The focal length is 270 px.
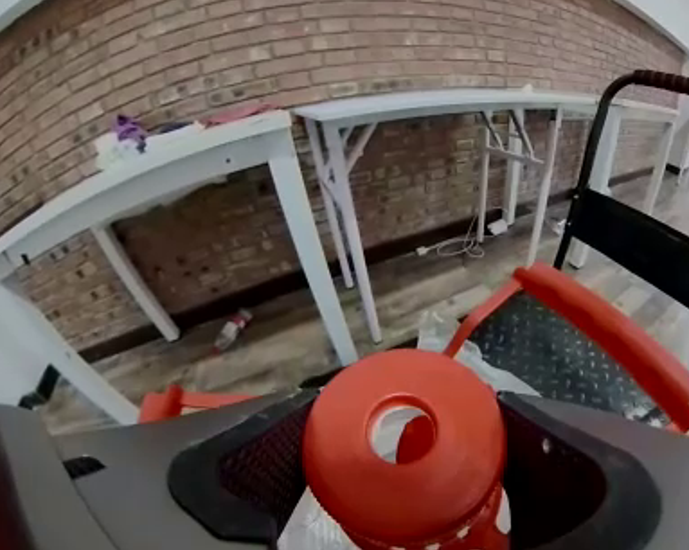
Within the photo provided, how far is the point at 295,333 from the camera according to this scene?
42.48 inches

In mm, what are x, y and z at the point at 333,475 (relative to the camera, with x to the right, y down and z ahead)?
(-5, 54, 65)

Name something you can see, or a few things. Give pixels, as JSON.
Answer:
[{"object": "red cap", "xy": [402, 452]}, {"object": "red carrying handle", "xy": [608, 319]}, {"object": "brick wall", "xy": [268, 6]}]

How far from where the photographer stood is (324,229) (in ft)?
3.85

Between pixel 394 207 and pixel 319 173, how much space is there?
43.9cm

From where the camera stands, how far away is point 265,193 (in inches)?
40.50

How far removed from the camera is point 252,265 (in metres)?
1.18

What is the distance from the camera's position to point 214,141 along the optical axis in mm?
399

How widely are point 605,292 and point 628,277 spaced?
0.675 feet

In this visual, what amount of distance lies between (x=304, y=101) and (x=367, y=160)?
334 millimetres

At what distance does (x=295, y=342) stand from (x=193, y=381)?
1.423ft

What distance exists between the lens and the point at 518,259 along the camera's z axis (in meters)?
1.11

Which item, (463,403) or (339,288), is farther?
(339,288)

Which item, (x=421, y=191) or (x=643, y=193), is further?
(x=643, y=193)

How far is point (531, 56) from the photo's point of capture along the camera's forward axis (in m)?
0.89

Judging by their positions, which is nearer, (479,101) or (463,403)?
(463,403)

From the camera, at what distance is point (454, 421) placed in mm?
66

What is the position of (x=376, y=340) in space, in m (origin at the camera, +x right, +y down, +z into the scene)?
(0.109, 0.231, 0.931)
